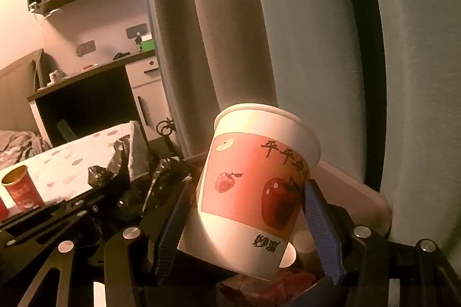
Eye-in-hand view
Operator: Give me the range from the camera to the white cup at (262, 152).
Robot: Approximately 0.108 meters
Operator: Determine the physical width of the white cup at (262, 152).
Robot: Approximately 0.050 meters
